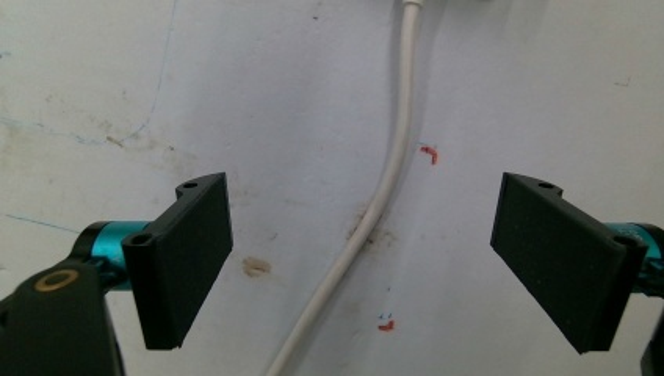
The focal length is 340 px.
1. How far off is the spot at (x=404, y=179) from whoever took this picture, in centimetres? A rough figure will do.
18 cm
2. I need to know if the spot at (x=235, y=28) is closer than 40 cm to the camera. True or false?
true
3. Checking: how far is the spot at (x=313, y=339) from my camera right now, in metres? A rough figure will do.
0.19 m
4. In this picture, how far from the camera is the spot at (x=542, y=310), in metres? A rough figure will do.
0.18 m
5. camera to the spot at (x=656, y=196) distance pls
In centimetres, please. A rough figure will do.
17 cm
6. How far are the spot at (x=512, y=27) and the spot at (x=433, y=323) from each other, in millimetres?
161 mm
